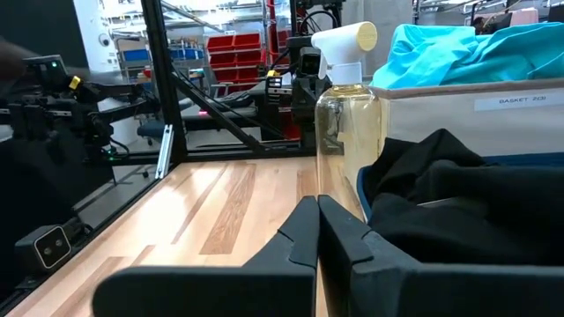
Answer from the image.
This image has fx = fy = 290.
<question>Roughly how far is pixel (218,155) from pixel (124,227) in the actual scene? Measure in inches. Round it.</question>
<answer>~14 in</answer>
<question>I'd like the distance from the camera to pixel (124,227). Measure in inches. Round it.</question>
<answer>~20 in</answer>
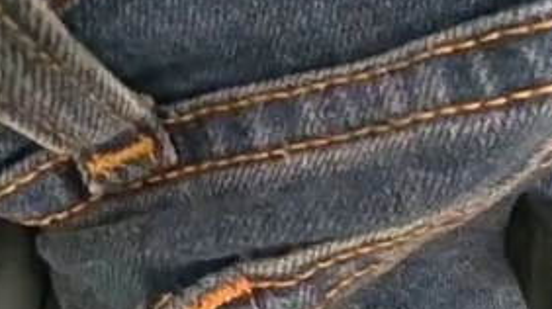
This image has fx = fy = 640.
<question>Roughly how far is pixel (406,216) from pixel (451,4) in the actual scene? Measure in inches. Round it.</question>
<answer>~1 in</answer>
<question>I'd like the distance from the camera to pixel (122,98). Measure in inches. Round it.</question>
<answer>~3 in</answer>
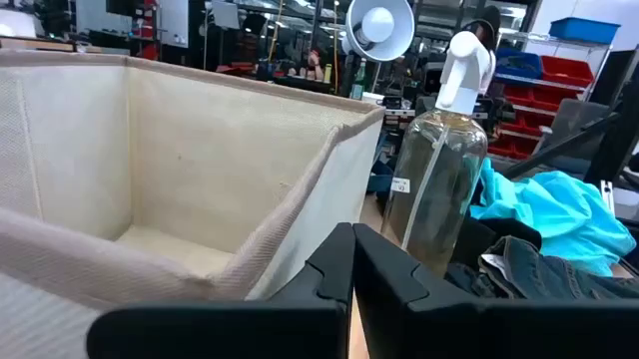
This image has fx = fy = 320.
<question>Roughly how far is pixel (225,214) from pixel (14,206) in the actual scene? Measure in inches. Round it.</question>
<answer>~6 in</answer>
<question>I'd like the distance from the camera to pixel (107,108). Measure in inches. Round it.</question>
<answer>~12 in</answer>
